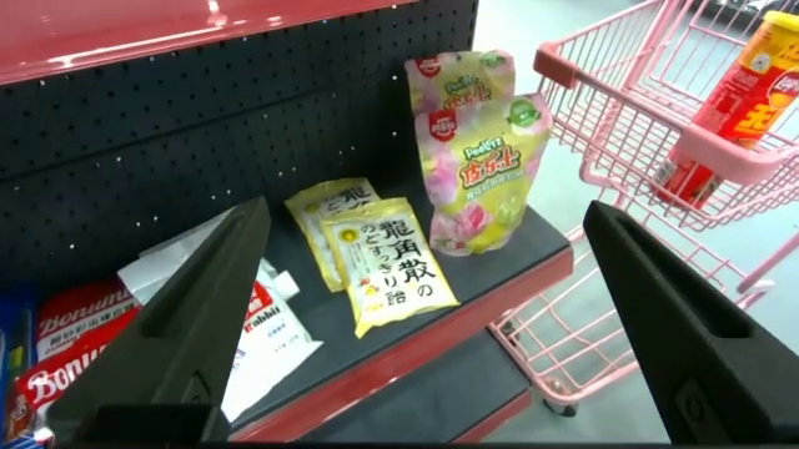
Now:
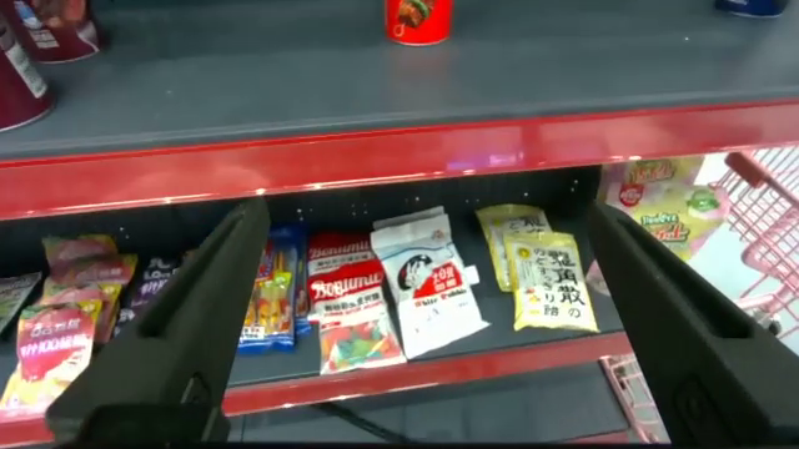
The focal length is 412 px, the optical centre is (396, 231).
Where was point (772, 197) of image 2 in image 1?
[588, 93]
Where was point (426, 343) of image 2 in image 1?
[235, 403]
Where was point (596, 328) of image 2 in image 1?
[455, 301]
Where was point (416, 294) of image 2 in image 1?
hidden
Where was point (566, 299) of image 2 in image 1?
[411, 278]
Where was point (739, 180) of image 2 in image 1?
[555, 85]
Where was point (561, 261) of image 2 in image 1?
[396, 232]
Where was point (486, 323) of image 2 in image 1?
[317, 343]
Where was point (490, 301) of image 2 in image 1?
[317, 311]
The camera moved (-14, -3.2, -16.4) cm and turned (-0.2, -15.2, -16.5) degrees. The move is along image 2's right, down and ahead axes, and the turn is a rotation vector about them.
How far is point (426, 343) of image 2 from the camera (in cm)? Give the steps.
Same point in image 1: (235, 403)
Lens distortion: small
Corrected for the turn = (235, 403) rotated by (0.2, 15.2, 16.5) degrees = (313, 355)
Disparity in x = 313 - 426 = -113 px
Pixels from centre = 313 - 396 = -83 px
Depth = (focal length · move right - pixels from centre · move ahead) / disparity = (412 · (-14) - (-83) · (-16.4)) / (-113) = (-5768 - 1361.2) / (-113) = -7129.2 / (-113) = 63.1 cm
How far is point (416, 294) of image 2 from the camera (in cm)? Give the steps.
Same point in image 1: hidden, so can't triangulate
Estimated depth ≈ 65.1 cm
